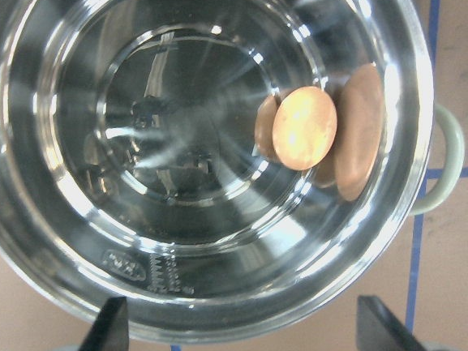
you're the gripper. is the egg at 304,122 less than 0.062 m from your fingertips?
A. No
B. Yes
A
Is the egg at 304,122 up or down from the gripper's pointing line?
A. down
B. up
B
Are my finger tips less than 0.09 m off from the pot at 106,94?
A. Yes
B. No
B
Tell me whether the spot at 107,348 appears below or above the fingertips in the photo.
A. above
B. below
B
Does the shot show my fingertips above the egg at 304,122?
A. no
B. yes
A
